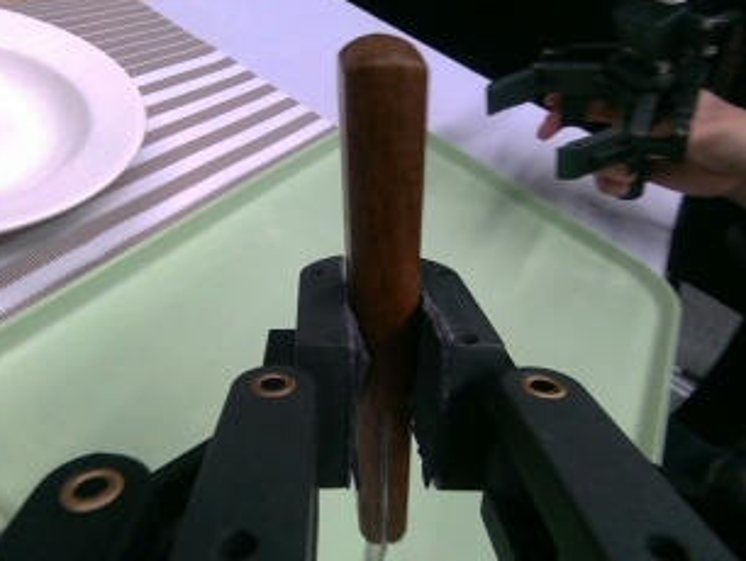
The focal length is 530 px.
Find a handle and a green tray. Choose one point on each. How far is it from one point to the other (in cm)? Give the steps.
Handle: pixel (383, 74), depth: about 7.0 cm
Green tray: pixel (101, 374), depth: about 22.5 cm
Difference across the image: about 12.6 cm
Depth difference = 22.5 - 7.0 = 15.5 cm
Straight-line distance = sqrt(difference across the image^2 + depth difference^2) = sqrt(12.6^2 + 15.5^2) = 20.0 cm
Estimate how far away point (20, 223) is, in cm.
22.3
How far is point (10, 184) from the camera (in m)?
0.273
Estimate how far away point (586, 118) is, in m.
0.411
